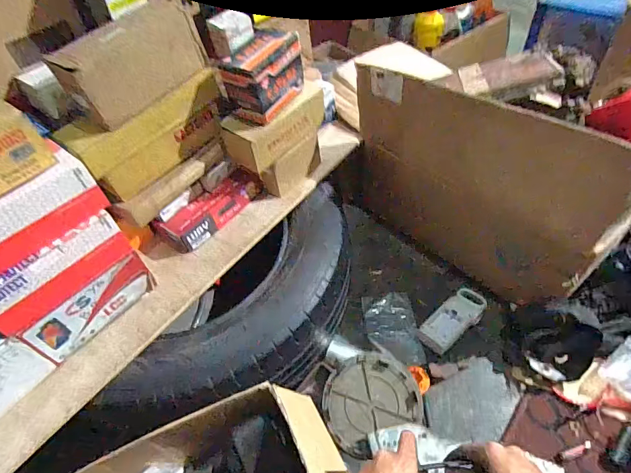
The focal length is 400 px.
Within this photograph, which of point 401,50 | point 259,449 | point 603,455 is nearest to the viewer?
point 259,449

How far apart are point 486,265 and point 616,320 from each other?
22.1cm

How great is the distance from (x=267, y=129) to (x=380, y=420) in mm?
516

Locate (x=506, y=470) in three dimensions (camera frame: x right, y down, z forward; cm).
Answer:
(20.0, 24.6, 41.6)

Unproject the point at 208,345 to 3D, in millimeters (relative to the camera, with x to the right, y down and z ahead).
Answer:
(-162, 164, 599)

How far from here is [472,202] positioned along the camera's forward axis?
746mm

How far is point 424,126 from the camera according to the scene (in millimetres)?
740

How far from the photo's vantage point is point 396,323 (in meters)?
0.794

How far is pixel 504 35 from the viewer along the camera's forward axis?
49.75 inches

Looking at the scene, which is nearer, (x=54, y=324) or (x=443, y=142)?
(x=54, y=324)

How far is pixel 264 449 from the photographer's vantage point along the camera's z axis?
50.9 cm

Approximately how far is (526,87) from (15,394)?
971mm

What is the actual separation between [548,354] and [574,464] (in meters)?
0.165

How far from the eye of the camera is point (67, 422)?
524 mm

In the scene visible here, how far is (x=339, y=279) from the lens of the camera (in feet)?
2.365

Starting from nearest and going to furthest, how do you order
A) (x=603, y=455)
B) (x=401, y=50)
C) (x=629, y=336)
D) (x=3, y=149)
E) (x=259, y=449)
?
(x=3, y=149)
(x=259, y=449)
(x=603, y=455)
(x=629, y=336)
(x=401, y=50)

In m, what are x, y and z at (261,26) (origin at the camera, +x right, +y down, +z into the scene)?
(-0.107, -0.418, 0.788)

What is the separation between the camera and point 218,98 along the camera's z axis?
26.62 inches

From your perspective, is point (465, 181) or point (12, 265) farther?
point (465, 181)

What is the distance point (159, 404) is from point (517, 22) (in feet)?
5.363

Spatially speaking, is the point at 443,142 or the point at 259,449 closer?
the point at 259,449

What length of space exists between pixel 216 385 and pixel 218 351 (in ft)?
0.160

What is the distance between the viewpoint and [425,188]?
806 mm
